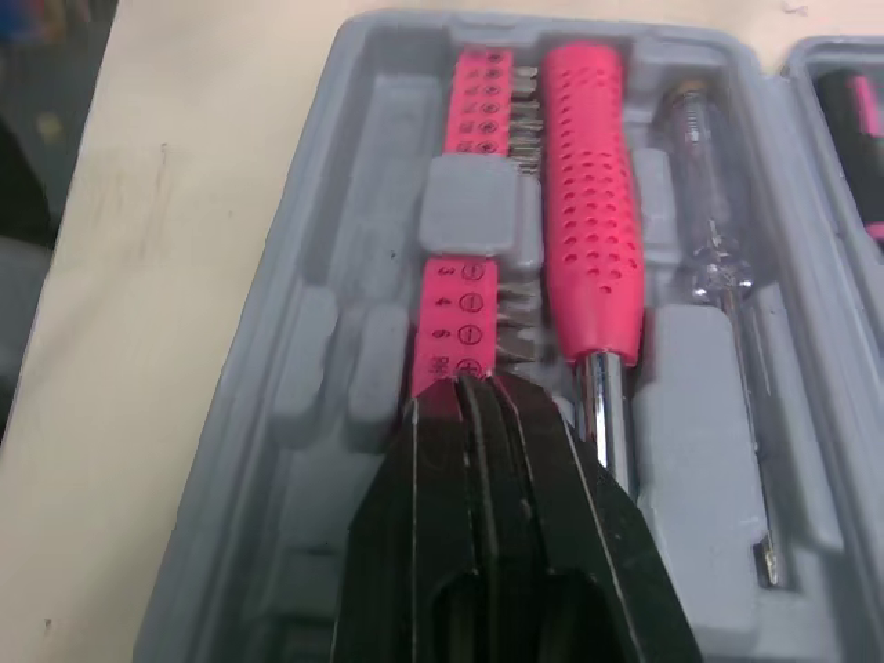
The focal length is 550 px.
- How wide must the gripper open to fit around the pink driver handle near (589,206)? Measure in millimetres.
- around 22 mm
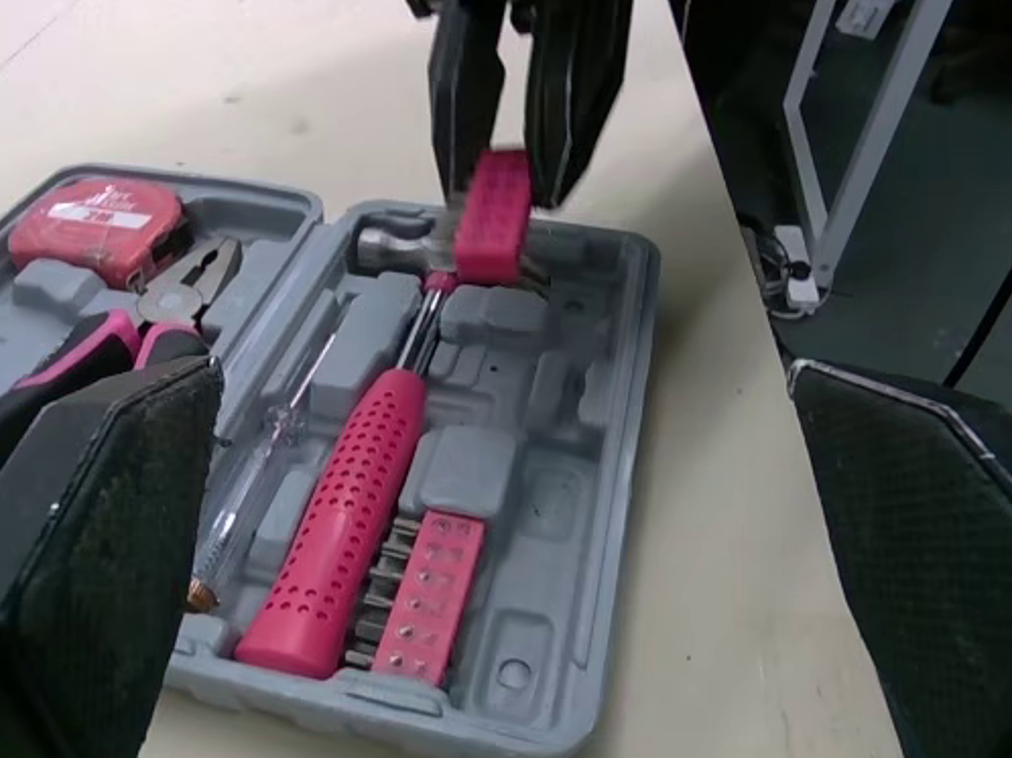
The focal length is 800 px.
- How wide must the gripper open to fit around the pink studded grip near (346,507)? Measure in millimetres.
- around 22 mm
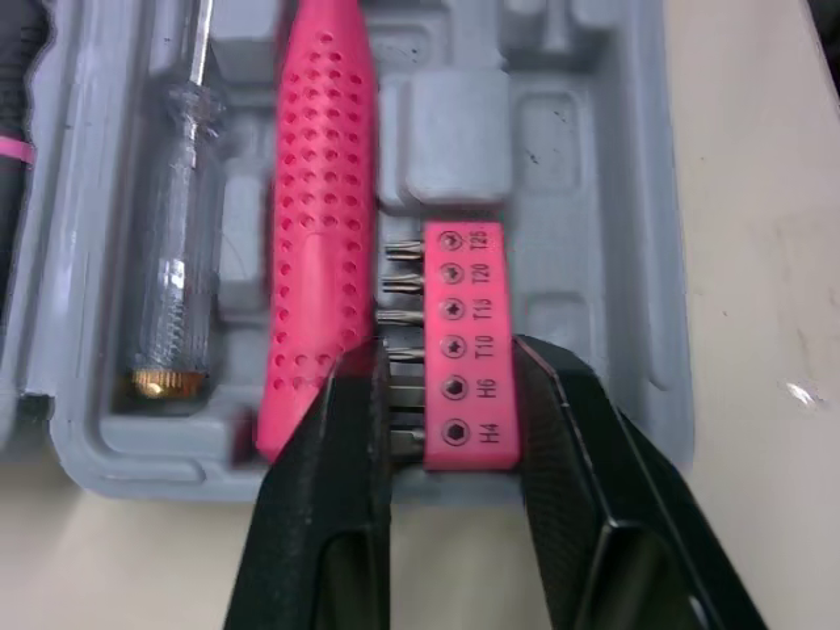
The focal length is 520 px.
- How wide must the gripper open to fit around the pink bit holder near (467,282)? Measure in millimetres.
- around 15 mm
